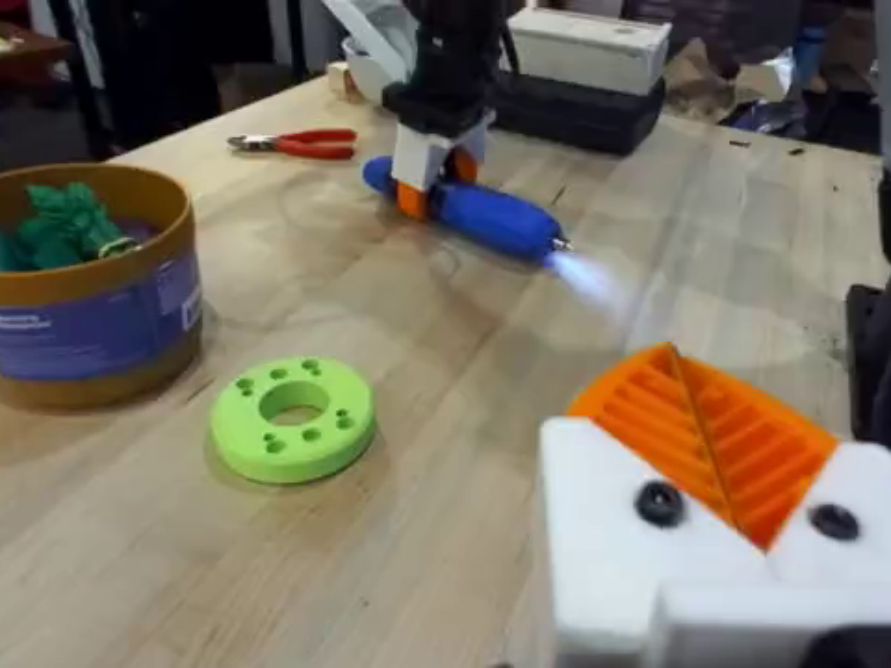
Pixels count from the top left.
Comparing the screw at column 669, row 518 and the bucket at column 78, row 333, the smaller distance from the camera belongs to the screw.
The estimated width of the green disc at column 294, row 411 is 86 millimetres.
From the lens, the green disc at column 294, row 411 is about 400 millimetres away.
